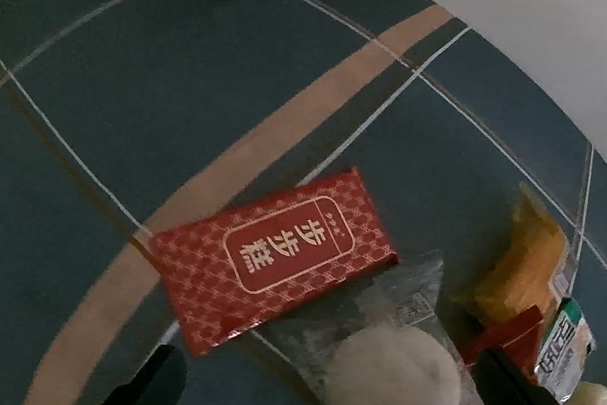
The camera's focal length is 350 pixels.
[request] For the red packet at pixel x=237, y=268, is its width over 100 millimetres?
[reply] No.
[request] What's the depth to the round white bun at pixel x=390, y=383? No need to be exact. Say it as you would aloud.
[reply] One hundred eighteen millimetres.
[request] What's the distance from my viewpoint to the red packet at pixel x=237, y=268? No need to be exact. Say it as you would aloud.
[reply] One hundred fifty-five millimetres.
